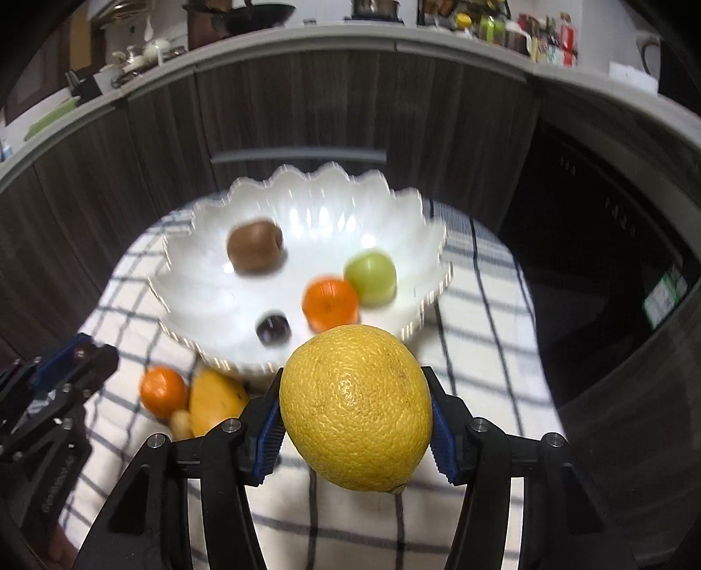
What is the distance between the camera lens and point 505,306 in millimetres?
270

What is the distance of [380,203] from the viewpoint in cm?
30.5

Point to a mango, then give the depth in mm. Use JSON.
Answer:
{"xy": [215, 406], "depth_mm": 162}

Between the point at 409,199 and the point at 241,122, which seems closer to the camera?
the point at 409,199

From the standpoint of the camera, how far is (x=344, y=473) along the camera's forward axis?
0.069 m

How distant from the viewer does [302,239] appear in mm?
321

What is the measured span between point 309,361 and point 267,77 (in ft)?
2.627

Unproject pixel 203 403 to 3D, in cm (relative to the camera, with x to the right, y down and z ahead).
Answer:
(-10.8, 7.3, 16.3)

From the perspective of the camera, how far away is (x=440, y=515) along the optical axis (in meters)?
0.143

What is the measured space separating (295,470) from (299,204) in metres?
0.297

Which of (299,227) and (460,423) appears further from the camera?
(299,227)

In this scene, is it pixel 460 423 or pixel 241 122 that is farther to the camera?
pixel 241 122

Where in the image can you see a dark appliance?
(614, 228)

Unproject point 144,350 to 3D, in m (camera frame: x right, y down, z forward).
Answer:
(-0.222, 0.051, 0.219)

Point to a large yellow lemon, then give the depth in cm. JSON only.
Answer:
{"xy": [356, 408], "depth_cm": 7.2}

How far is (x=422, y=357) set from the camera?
232mm

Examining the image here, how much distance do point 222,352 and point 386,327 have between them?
13.7 cm

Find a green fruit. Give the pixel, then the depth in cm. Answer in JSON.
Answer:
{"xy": [370, 279], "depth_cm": 23.0}

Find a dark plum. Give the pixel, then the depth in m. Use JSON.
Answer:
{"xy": [273, 330], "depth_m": 0.215}

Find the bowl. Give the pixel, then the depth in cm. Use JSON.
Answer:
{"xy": [307, 202], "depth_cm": 32.9}

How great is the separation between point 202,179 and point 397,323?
0.938 m

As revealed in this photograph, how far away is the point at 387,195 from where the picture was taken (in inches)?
11.75

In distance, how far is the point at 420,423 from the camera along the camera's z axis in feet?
0.251
